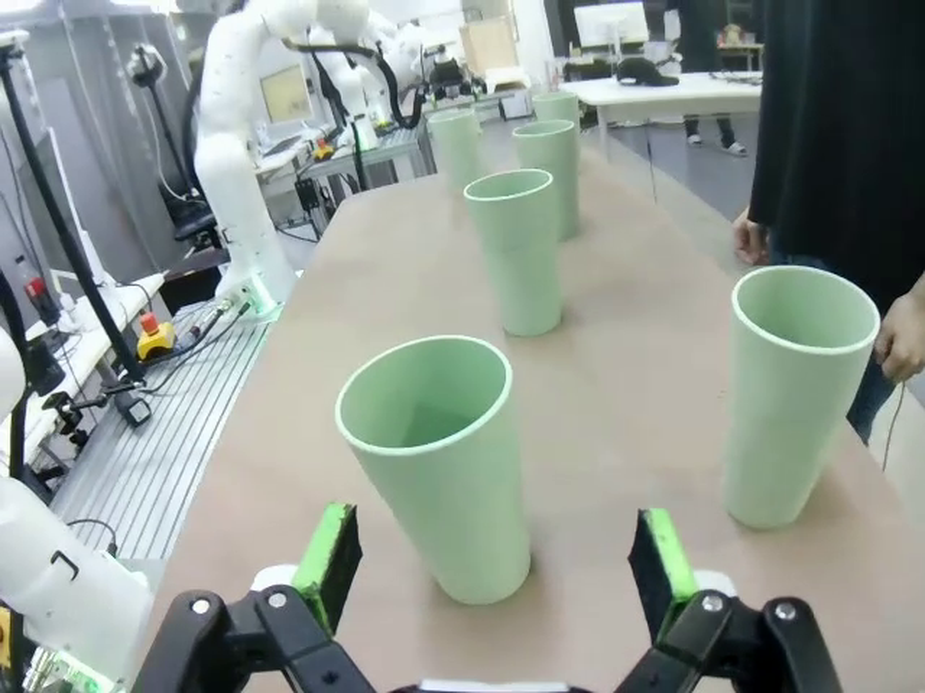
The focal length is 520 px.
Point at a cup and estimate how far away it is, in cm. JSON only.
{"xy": [425, 415], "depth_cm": 29.8}
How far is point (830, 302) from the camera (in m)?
0.248
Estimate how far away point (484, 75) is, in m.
2.330
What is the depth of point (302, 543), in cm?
39.0
